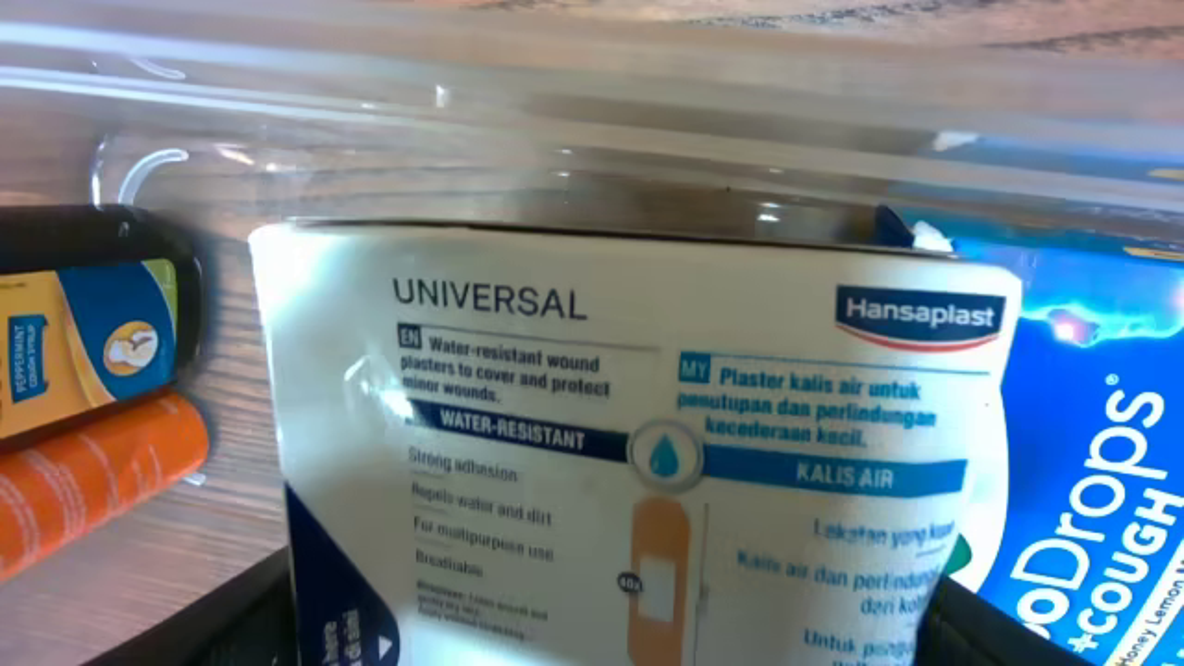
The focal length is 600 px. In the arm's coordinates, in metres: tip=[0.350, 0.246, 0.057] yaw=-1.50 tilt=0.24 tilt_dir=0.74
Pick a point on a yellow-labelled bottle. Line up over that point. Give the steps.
Yellow-labelled bottle: at (95, 324)
Spot straight below the gripper: (625, 404)
Gap right in the image ≈ -0.128 m
Gap up in the image ≈ 0.022 m
Image right, in the arm's axes = (cos(yaw), sin(yaw)) = (cos(-1.50), sin(-1.50)) = (0.071, -0.997)
Image up, in the arm's axes = (-sin(yaw), cos(yaw)) = (0.997, 0.071)
Move = gap right × image right + gap up × image up = -0.128 × (0.071, -0.997) + 0.022 × (0.997, 0.071) = (0.013, 0.129) m
New position = tip + move = (0.350, 0.246) + (0.013, 0.129) = (0.363, 0.375) m
Length of the move = √(0.013² + 0.129²) = 0.130 m
Lined up before moving (within 0.02 m)? 0.130 ≥ 0.02, so no
